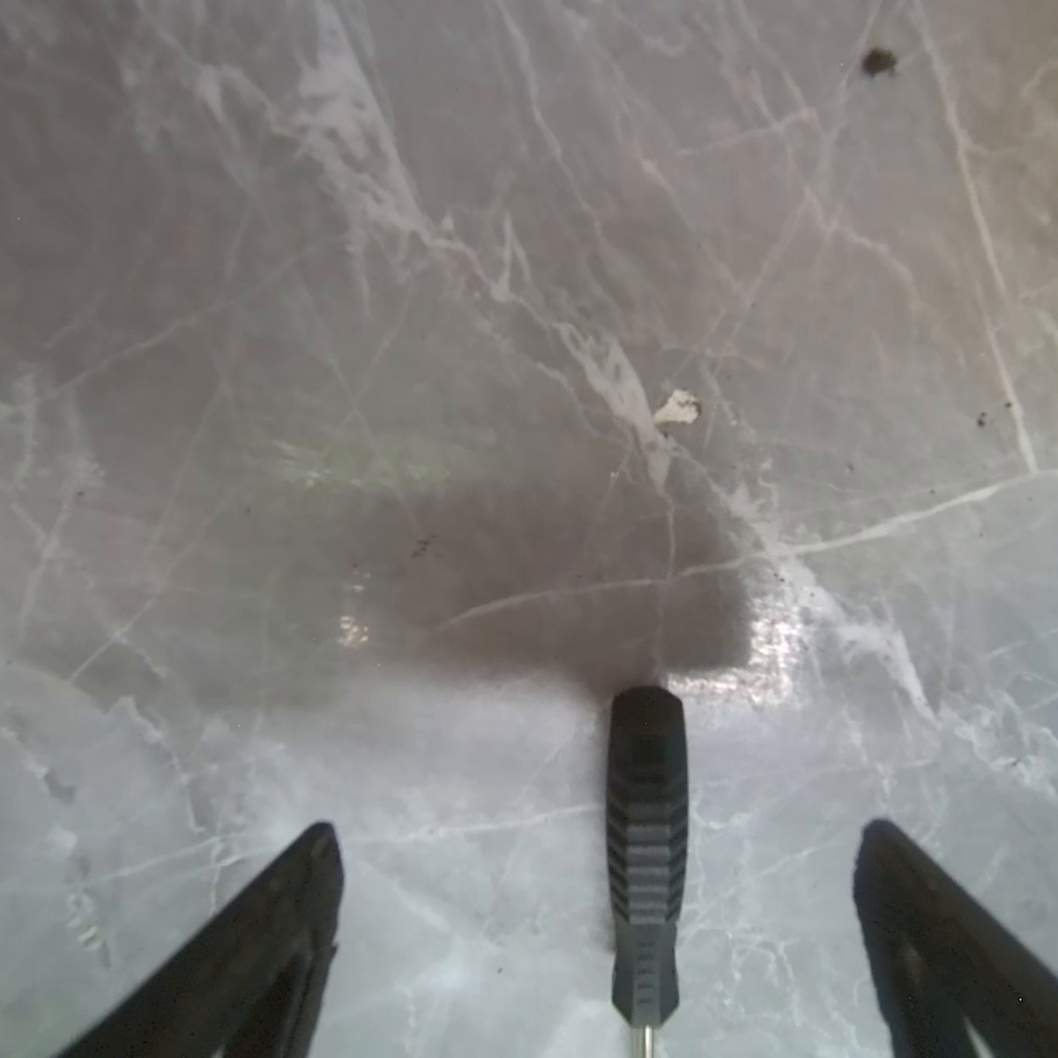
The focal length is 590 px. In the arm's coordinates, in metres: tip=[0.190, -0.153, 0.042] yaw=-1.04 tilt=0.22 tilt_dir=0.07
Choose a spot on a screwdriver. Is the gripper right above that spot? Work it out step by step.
Screwdriver: pixel (644, 740)
Where the gripper would land: (603, 770)
Gap right in the picture: about 0.008 m
Gap up in the picture: about 0.007 m
Picture right, in the arm's axes = (cos(yaw), sin(yaw)) = (cos(-1.04), sin(-1.04)) = (0.506, -0.862)
Picture up, in the arm's axes = (-sin(yaw), cos(yaw)) = (0.862, 0.506)
Move = gap right * picture right + gap up * picture up = 0.008 * (0.506, -0.862) + 0.007 * (0.862, 0.506) = (0.010, -0.003) m
New position = tip + move = (0.190, -0.153) + (0.010, -0.003) = (0.200, -0.156) m
Length of the move = sqrt(0.010^2 + (-0.003)^2) = 0.010 m
Lined up (within 0.02 m)? 0.010 < 0.02, so yes
